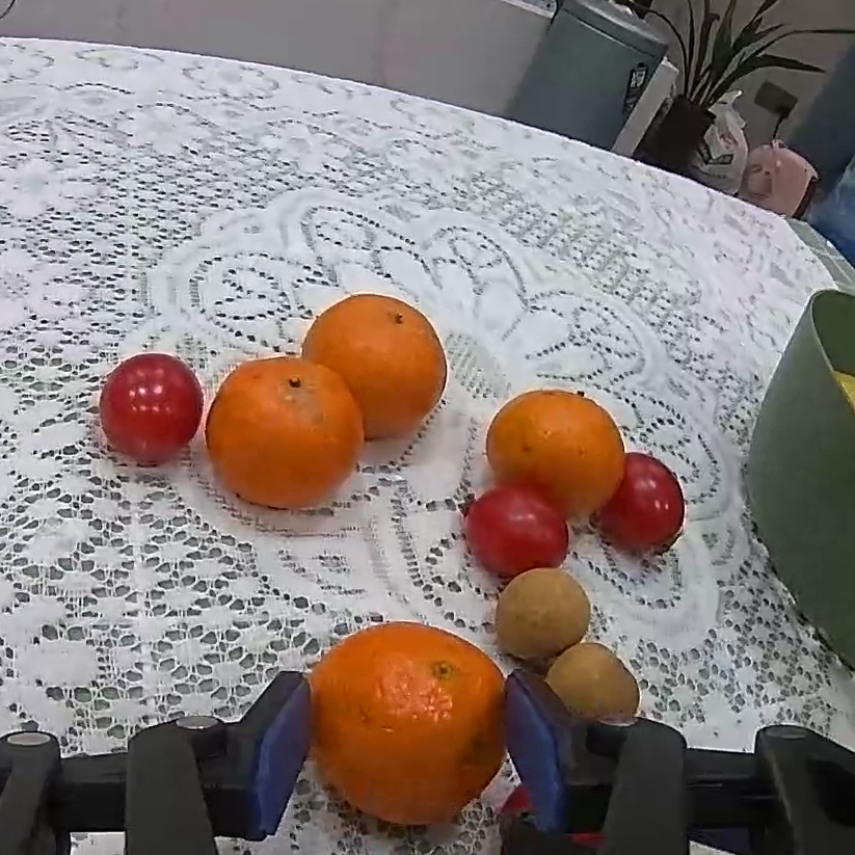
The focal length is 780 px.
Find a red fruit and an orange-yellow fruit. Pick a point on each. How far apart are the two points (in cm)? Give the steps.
Red fruit: at (149, 399), depth ≈ 20.4 cm
Orange-yellow fruit: at (408, 703), depth ≈ 14.4 cm
Gap across the image ≈ 9.8 cm
Depth gap = 20.4 - 14.4 = 6.0 cm
Total distance = √(gap across the image² + depth gap²) = √(9.8² + 6.0²) = 11.5 cm
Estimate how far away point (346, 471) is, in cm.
21.7
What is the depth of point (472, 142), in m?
0.47
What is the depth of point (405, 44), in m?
1.50
